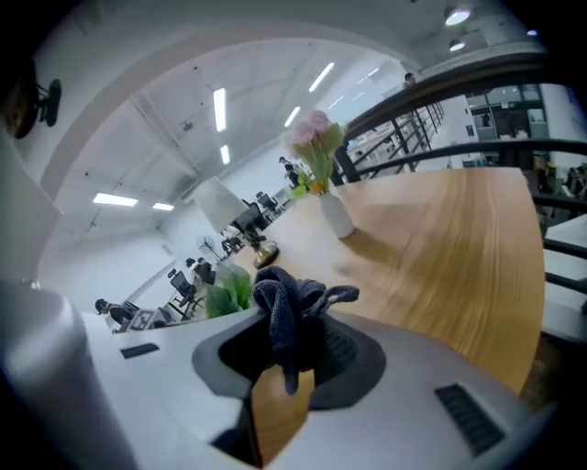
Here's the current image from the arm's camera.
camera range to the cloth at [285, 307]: 8.1 centimetres.
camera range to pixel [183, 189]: 416.6 centimetres.
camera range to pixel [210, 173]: 454.5 centimetres.
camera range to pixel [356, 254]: 28.6 centimetres.
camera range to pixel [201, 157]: 380.6 centimetres.
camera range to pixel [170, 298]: 281.0 centimetres.
